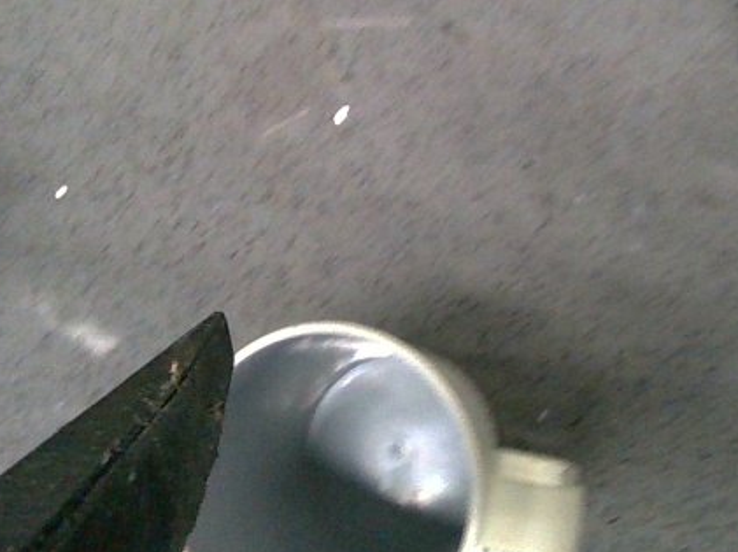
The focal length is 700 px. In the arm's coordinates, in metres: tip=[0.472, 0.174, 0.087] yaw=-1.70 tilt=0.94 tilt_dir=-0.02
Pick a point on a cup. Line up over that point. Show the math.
Cup: pixel (361, 474)
Going straight down, the gripper lands at: (532, 422)
Error right in the picture ~ -0.063 m
Error up in the picture ~ -0.019 m
Picture right, in the arm's axes = (cos(yaw), sin(yaw)) = (cos(-1.70), sin(-1.70)) = (-0.129, -0.992)
Picture up, in the arm's axes = (-sin(yaw), cos(yaw)) = (0.992, -0.129)
Move = error right * picture right + error up * picture up = -0.063 * (-0.129, -0.992) + (-0.019) * (0.992, -0.129) = (-0.011, 0.065) m
Goal = tip + move = (0.472, 0.174) + (-0.011, 0.065) = (0.461, 0.239) m
Distance to move = sqrt((-0.011)**2 + 0.065**2) = 0.066 m
Lined up before the move (within 0.02 m)? 0.066 >= 0.02, so no
